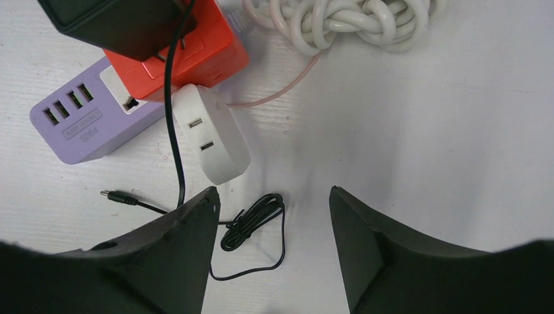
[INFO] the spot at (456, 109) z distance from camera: 8 in.
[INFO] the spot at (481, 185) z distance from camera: 9 in.
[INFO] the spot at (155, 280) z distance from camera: 3 in.
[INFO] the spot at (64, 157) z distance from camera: 8 in.
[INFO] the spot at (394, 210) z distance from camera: 9 in.
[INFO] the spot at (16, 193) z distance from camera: 10 in.
